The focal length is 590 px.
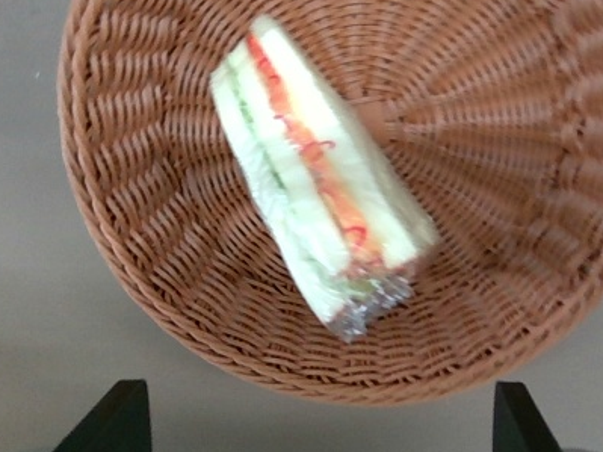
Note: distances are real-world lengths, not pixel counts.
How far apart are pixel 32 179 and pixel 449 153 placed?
0.798 ft

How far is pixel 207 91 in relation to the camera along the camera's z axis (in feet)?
1.045

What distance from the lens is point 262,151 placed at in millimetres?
262

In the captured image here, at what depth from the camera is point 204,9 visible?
310mm

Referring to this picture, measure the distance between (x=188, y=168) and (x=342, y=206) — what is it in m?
0.134

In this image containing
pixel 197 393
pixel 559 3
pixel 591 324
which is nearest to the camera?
pixel 559 3

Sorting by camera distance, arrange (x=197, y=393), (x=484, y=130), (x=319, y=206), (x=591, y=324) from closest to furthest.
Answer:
(x=319, y=206)
(x=484, y=130)
(x=591, y=324)
(x=197, y=393)

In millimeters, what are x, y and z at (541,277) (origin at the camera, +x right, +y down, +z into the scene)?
(129, 28, 304)

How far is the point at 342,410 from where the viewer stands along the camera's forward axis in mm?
386

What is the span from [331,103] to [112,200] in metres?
0.129

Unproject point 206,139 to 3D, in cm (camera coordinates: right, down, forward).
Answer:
(-5.1, -4.7, 32.5)

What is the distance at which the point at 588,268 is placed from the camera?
0.281 m

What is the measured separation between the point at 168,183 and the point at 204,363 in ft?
0.406

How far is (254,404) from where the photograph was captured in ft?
1.288

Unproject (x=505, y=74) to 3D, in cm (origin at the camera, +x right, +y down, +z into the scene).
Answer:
(10.6, -7.9, 29.2)

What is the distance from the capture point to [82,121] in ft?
0.953

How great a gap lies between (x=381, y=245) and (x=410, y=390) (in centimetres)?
12.7

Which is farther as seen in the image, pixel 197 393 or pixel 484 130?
pixel 197 393

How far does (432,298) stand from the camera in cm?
34.2

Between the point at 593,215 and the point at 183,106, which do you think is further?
the point at 183,106

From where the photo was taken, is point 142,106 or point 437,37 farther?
point 142,106

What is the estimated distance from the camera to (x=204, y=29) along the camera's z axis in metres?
0.312

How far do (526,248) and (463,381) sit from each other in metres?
0.081
